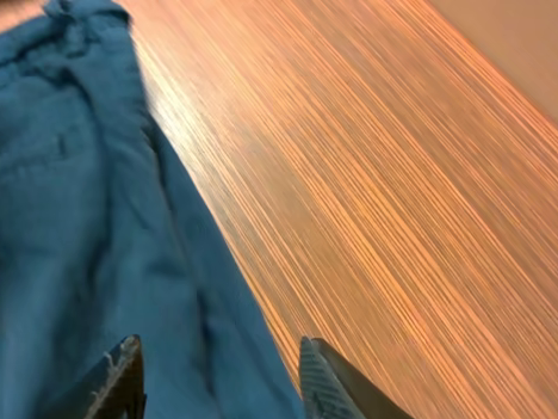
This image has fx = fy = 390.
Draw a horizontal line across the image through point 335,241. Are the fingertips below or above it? Below
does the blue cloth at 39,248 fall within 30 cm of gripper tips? Yes
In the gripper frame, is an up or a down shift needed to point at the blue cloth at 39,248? Down
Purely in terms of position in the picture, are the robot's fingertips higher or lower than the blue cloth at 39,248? Lower
